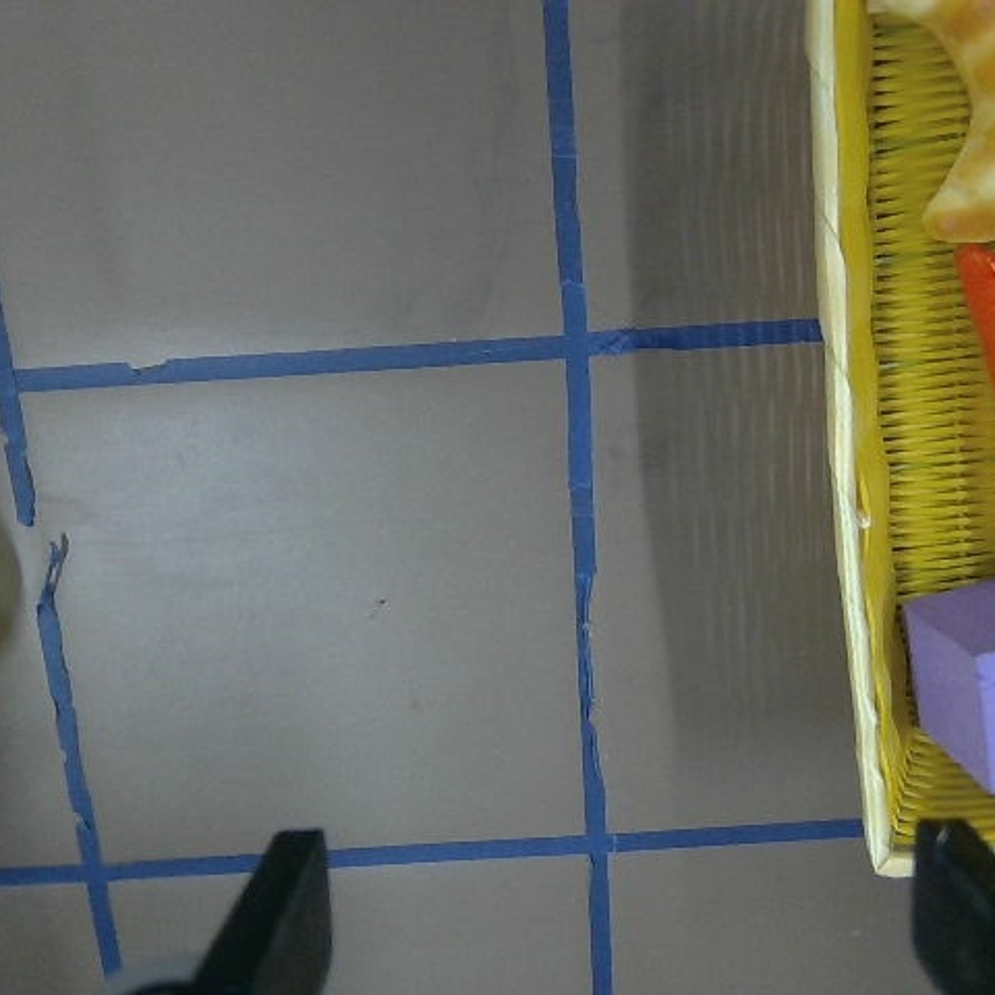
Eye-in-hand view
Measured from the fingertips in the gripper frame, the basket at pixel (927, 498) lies 0.154 m right, 0.034 m up and 0.261 m forward.
